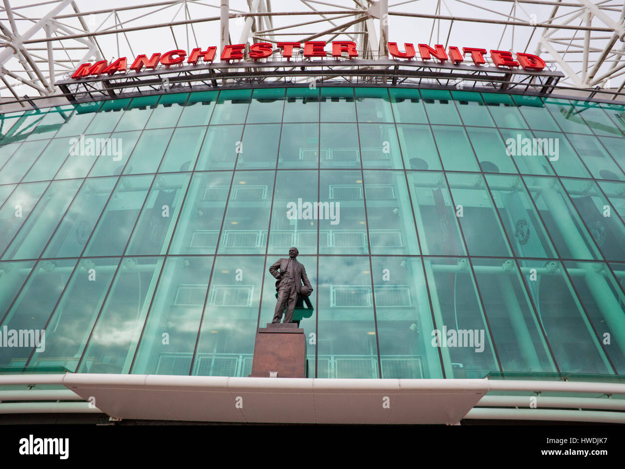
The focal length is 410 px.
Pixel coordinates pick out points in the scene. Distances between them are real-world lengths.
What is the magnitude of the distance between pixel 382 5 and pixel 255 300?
72.8ft

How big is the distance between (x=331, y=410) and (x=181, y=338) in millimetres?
6359

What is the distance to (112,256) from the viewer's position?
58.9 feet

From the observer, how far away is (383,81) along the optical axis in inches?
991

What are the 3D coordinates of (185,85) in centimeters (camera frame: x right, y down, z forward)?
(-808, -949, 2581)

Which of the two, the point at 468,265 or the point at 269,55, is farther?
the point at 269,55

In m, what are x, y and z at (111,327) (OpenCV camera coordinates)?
(-7.75, 3.57, 15.62)

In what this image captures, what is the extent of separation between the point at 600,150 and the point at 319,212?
1605cm

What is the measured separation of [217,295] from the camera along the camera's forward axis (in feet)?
53.7

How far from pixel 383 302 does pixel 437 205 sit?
6.00 metres

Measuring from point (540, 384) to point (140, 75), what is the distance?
26.5 m

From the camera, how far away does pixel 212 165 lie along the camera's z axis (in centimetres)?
2118

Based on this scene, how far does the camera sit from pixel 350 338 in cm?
1501

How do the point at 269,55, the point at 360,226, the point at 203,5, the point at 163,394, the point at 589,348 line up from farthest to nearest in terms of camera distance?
the point at 203,5
the point at 269,55
the point at 360,226
the point at 589,348
the point at 163,394

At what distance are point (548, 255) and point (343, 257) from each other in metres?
8.78

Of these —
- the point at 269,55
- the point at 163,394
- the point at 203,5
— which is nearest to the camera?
the point at 163,394

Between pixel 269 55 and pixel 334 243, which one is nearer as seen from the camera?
pixel 334 243

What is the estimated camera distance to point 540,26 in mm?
28379

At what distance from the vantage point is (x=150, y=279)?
16996mm

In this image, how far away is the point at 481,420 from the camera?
13232mm

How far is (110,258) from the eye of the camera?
1788 centimetres

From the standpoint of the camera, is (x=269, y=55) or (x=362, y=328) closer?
(x=362, y=328)

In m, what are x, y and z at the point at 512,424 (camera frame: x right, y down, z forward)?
(6.56, 6.22, 13.26)
